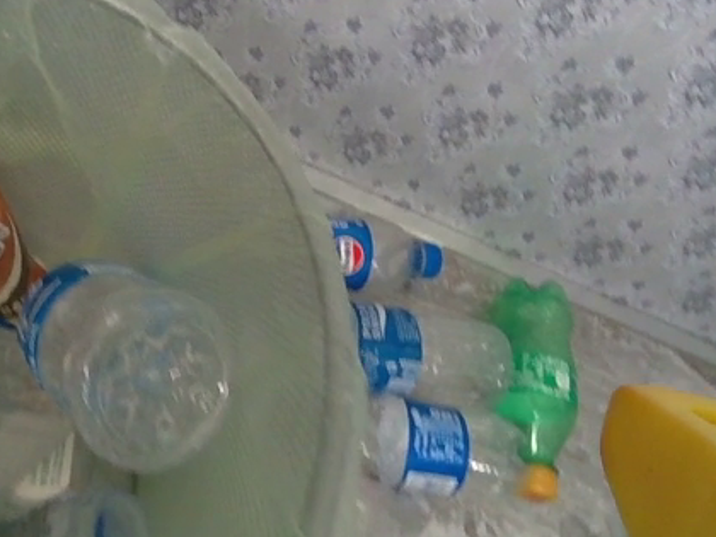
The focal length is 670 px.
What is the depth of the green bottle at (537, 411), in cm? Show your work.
Physical size ~ 15.4 cm
Endpoints: (529, 286), (544, 500)
Size in pixels = sqrt((544 - 529)**2 + (500 - 286)**2) = 215 px
Distance = focal length * physical size / size in pixels = 670 * 15.4 / 215 = 48.0 cm
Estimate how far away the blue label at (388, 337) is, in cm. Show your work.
Physical size ~ 5.7 cm
Endpoints: (385, 307), (396, 393)
Size in pixels = sqrt((396 - 385)**2 + (393 - 307)**2) = 87 px
Distance = focal length * physical size / size in pixels = 670 * 5.7 / 87 = 43.9 cm
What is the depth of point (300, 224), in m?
0.210
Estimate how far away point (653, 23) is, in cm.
42.2
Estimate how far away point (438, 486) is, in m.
0.421
